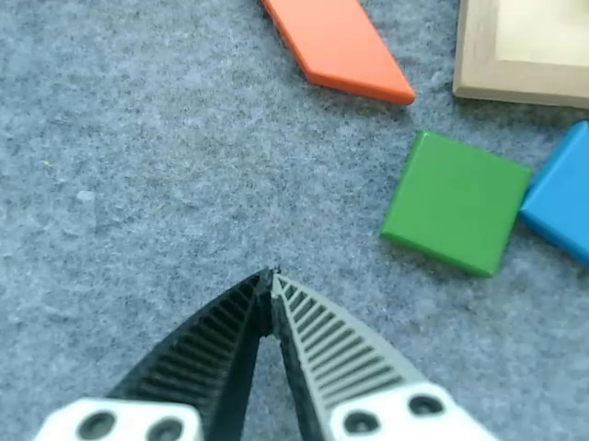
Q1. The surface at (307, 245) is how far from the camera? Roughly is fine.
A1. 14 cm.

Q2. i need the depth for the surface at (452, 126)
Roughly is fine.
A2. 14 cm from the camera.

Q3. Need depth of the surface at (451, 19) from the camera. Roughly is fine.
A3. That's 14 cm.

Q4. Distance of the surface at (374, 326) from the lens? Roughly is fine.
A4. Around 13 cm.

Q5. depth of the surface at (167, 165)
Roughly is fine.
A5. Depth: 14 cm.

